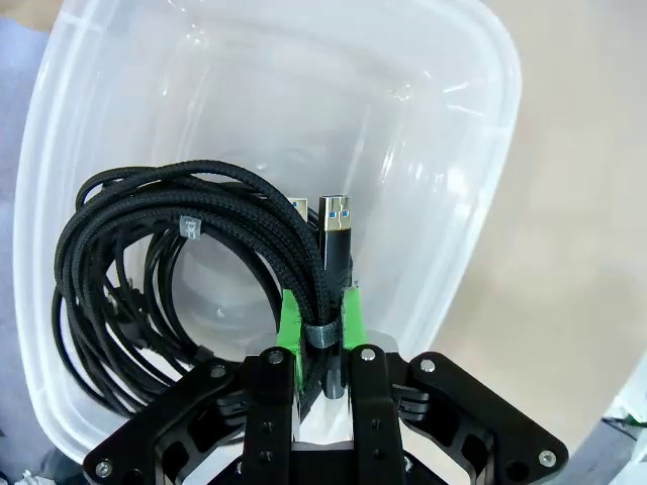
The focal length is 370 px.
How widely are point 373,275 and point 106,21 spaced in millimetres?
241

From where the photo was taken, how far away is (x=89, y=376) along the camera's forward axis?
0.613 ft

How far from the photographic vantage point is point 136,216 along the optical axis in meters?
0.139

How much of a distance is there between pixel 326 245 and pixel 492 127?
8.5 cm

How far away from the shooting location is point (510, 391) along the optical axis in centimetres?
30.6

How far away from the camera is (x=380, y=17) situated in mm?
147

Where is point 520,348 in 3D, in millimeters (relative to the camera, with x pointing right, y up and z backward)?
(179, -91, -291)

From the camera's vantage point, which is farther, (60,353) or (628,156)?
(628,156)

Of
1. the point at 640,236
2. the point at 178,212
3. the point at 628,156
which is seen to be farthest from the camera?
the point at 640,236

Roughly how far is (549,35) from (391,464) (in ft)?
0.993

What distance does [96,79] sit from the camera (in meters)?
0.158

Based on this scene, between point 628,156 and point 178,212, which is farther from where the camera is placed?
point 628,156

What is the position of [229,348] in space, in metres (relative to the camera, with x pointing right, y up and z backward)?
(-0.075, -0.080, -0.280)

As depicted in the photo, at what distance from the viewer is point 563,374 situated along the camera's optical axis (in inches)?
11.93

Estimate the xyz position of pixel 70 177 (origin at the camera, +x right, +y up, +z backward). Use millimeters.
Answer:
(-144, 40, -171)

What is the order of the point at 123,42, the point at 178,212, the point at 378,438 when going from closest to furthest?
the point at 378,438, the point at 178,212, the point at 123,42

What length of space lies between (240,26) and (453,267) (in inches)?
7.59

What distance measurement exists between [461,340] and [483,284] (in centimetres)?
5.2

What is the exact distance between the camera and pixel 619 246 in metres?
0.262

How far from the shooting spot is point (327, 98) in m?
0.227

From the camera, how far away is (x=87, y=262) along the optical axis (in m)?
0.154

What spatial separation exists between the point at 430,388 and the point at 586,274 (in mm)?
269

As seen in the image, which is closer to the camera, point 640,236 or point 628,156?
point 628,156
